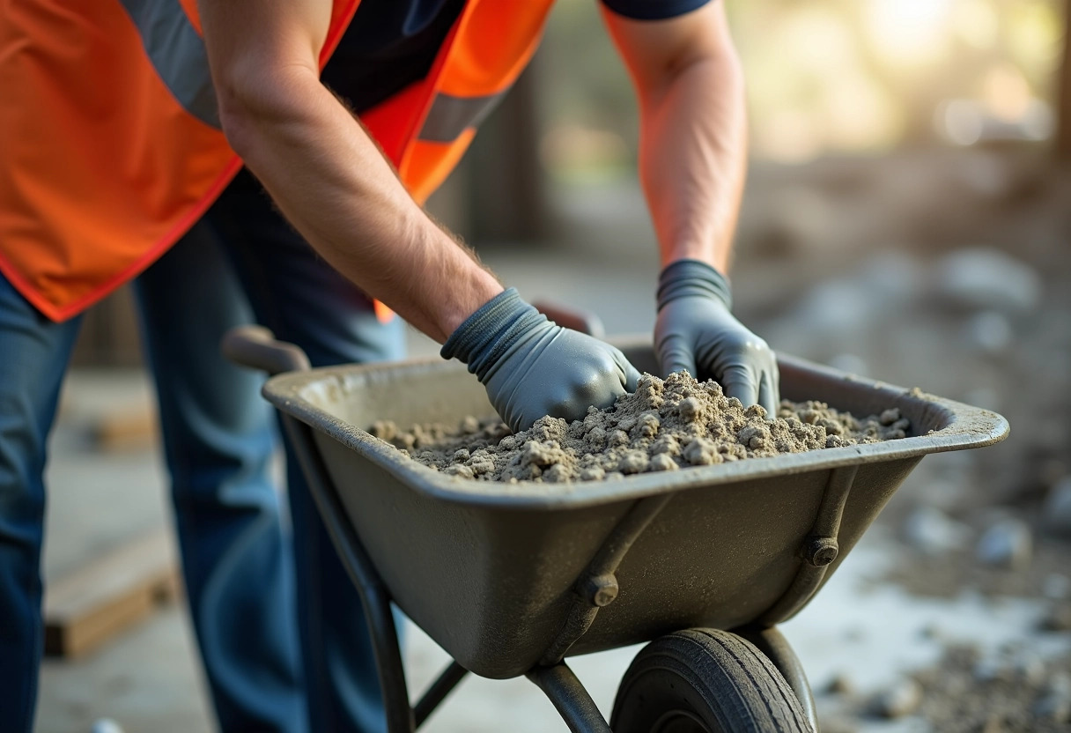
farther one between point [846, 594] and the gray work glove seen at [536, 362]	point [846, 594]
the glove cuff seen at [491, 331] depth (from camera)	1.39 m
depth reading for point [22, 99]	1.58 m
